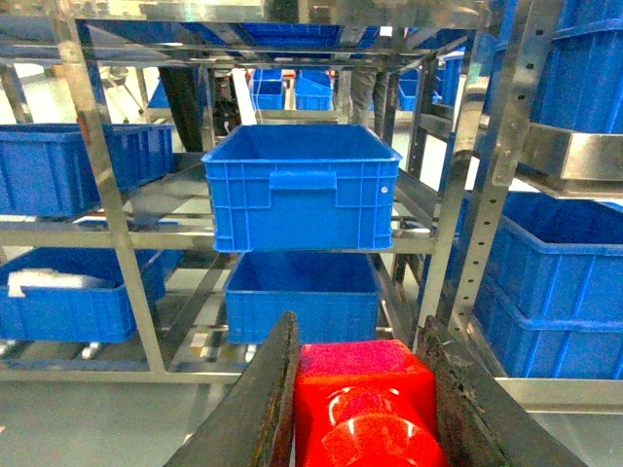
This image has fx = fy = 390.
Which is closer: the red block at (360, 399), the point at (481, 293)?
The closer one is the red block at (360, 399).
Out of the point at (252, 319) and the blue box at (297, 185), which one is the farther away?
The point at (252, 319) lies farther out.
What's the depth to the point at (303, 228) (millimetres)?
670 mm or so.
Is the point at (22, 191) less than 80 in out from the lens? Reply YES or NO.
YES.
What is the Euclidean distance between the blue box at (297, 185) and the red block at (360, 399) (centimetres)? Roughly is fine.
approx 56 cm
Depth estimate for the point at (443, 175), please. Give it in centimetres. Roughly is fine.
Roughly 75 cm.
